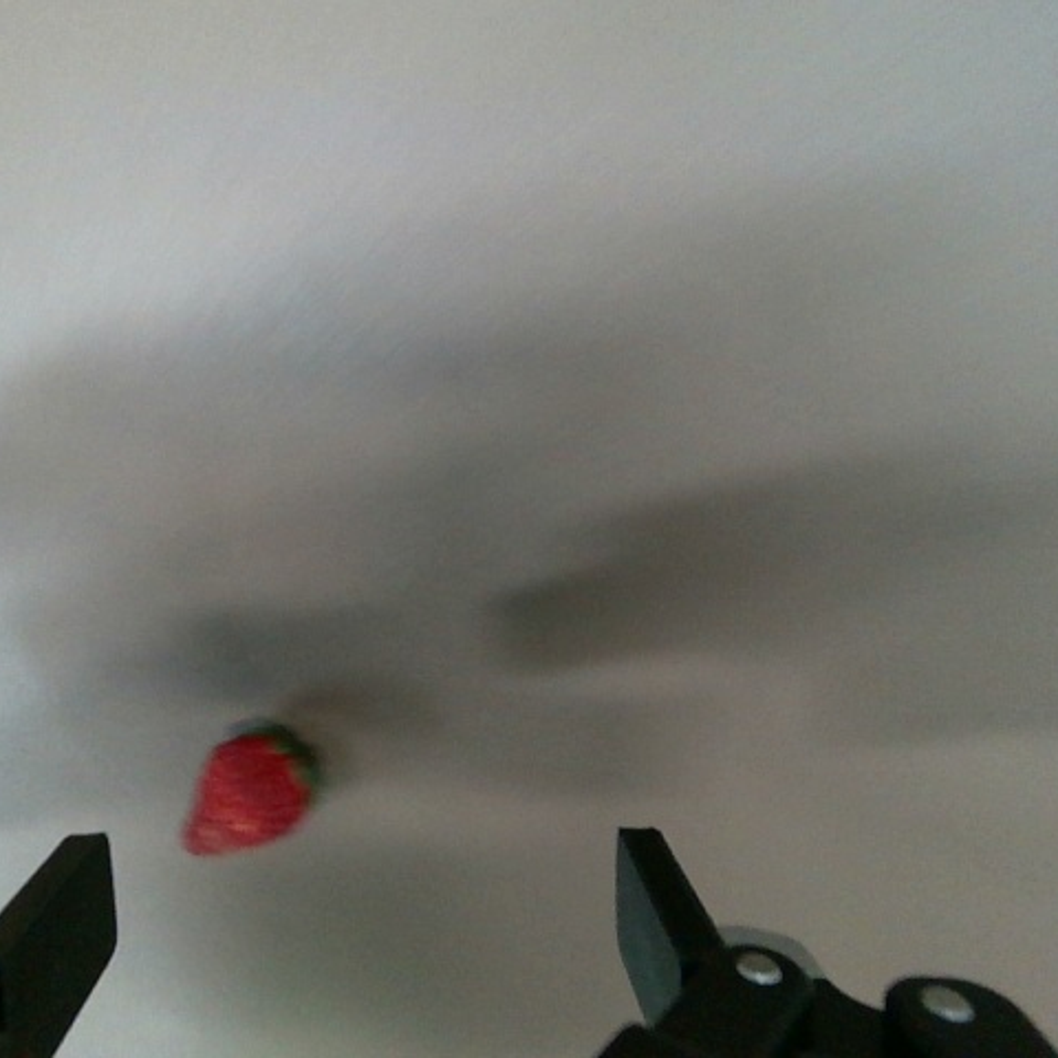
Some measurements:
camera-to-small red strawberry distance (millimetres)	232
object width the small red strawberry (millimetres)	31
